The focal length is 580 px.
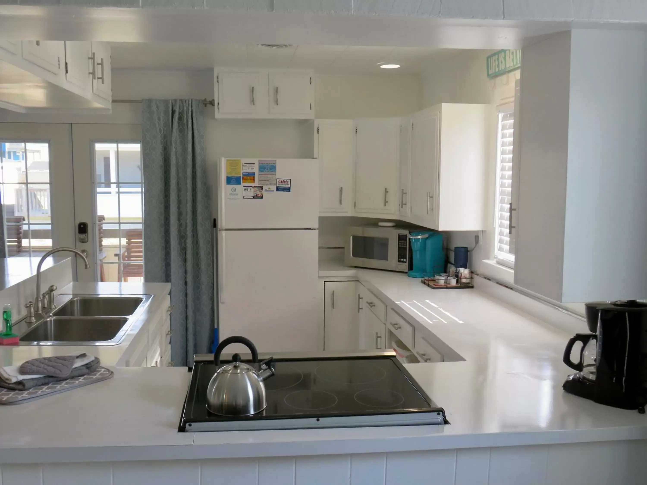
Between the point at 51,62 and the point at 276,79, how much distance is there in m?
2.33

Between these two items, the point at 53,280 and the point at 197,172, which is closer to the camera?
the point at 53,280

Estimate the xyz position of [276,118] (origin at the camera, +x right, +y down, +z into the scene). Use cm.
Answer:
(-36, -96, 450)

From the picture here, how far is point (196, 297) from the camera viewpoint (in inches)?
187

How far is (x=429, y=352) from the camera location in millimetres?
2721

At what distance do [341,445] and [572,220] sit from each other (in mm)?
847

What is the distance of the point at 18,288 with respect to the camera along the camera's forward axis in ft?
8.80

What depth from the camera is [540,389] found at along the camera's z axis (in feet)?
6.05

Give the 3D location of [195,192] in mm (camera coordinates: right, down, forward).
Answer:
(-1023, -402, 4691)

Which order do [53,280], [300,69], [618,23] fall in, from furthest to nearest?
[300,69] > [53,280] > [618,23]

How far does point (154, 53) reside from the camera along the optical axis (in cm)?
407

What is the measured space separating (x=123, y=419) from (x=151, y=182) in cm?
329

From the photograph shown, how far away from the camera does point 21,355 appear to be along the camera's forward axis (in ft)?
7.01

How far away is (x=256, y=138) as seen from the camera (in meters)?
4.88

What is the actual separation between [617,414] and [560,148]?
2.51 ft

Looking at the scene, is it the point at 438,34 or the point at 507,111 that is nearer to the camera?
the point at 438,34

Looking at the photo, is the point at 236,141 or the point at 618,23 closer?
the point at 618,23

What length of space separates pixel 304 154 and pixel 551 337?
2861mm

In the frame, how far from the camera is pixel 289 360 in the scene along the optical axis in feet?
6.77

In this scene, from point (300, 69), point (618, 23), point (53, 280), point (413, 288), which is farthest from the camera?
point (300, 69)

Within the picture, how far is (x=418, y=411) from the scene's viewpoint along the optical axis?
1.58m

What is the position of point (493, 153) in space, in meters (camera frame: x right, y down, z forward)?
(1.02, -0.54, 3.53)

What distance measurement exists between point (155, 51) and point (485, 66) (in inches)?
86.2
